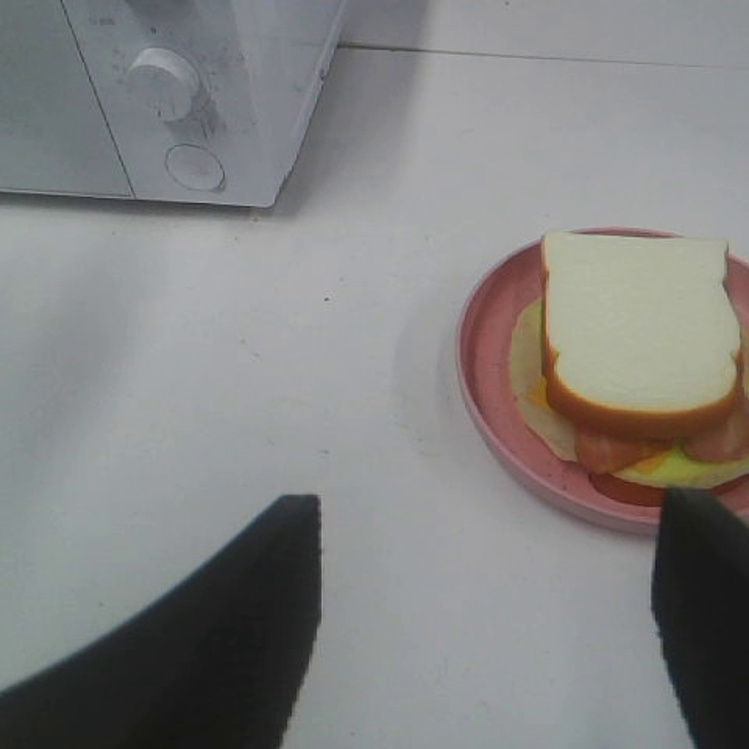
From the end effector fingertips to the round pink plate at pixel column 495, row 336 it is 330 millimetres.
